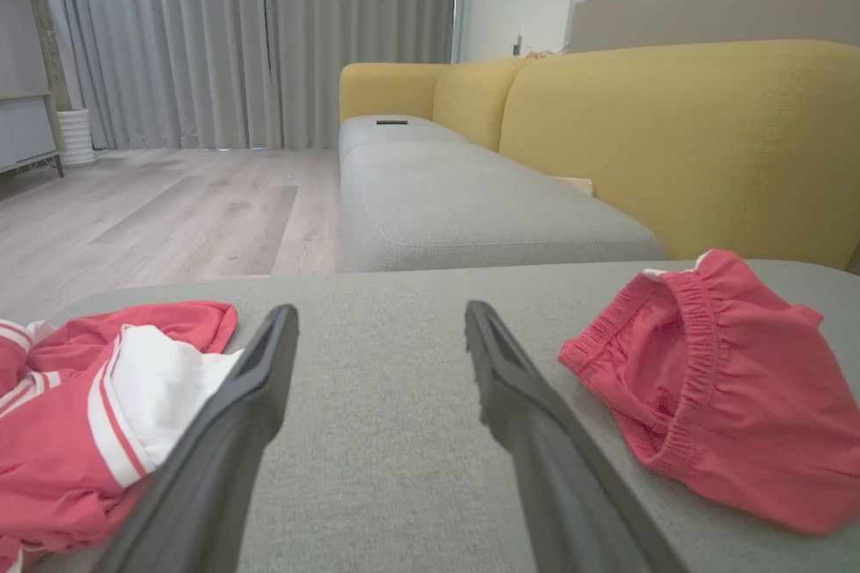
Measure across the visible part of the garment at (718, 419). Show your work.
True size ≈ 11.7 cm
Edges: (654, 471), (822, 338)
Apparent size = √((822 - 654)² + (471 - 338)²) = 214 px
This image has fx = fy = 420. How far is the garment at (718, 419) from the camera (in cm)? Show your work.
Distance from the camera = focal length × true size / apparent size = 420 × 11.7 / 214 = 23.0 cm
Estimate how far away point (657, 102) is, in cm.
85.8
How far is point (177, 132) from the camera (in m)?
3.669
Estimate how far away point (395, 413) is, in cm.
29.1
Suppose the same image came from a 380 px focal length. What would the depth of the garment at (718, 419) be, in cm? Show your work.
Distance from the camera = focal length × true size / apparent size = 380 × 11.7 / 214 = 20.8 cm
